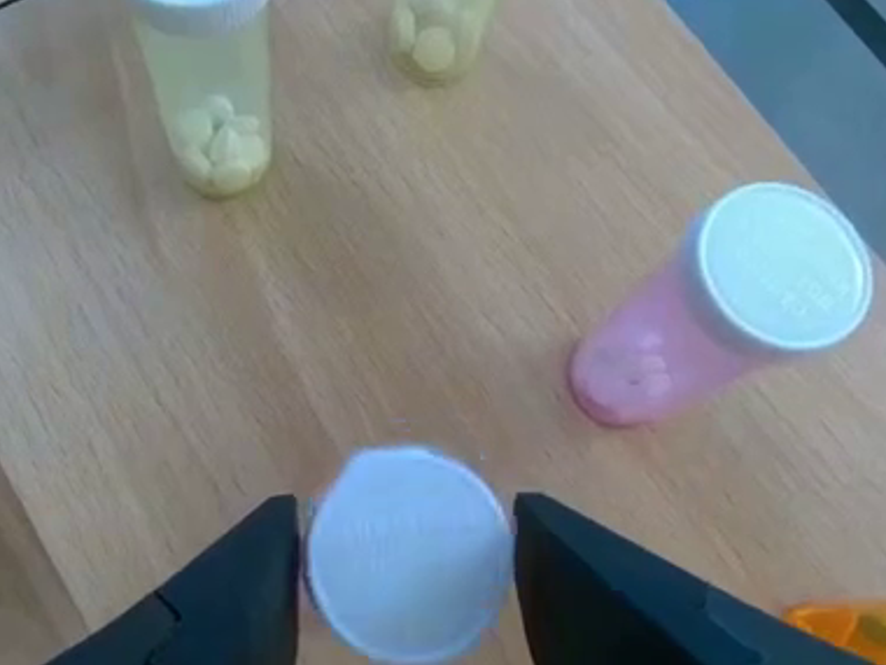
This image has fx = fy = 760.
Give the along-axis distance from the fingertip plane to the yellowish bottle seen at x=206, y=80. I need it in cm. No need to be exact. about 5 cm
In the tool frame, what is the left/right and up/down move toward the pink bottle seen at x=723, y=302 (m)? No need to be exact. right 0.04 m, up 0.03 m
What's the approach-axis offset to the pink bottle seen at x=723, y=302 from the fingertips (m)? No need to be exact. about 0.01 m
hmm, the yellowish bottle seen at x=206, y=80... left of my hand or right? left
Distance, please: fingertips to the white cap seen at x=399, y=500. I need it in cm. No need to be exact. about 1 cm
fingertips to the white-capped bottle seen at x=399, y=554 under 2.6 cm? yes
